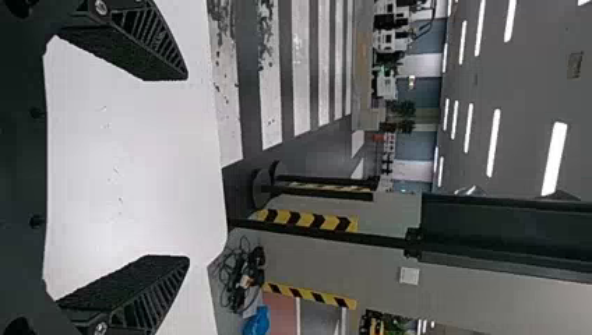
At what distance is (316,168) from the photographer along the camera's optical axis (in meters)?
4.028

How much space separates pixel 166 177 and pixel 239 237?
1.846m

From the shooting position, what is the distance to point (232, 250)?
206.9 centimetres

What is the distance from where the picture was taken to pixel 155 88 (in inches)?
16.01

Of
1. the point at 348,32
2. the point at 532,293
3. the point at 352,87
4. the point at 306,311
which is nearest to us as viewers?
the point at 532,293

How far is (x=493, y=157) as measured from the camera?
18.098 ft

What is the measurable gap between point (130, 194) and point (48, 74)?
0.515ft

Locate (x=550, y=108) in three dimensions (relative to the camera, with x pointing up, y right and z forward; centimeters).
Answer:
(67.6, 290.7, 349.3)

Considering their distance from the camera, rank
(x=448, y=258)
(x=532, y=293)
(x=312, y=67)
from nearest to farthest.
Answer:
(x=448, y=258), (x=532, y=293), (x=312, y=67)

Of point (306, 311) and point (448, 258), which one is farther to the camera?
point (306, 311)

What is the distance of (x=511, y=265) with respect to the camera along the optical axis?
129.0 cm

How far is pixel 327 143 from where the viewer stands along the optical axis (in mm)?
4499

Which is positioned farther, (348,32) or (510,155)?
(348,32)

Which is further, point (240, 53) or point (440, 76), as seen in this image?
point (440, 76)

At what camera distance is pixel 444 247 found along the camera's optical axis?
1244mm

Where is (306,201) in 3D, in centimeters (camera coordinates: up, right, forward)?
(-30.7, 4.9, 262.3)

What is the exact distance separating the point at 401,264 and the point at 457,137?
26.718 feet

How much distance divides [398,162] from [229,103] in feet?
43.851

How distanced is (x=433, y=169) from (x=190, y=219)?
577.67 inches

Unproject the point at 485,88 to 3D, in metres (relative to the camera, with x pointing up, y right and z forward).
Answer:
(1.649, 3.913, 6.388)

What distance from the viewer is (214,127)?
21.19 inches

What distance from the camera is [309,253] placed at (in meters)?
2.367

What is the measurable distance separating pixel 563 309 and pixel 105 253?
8.302 feet
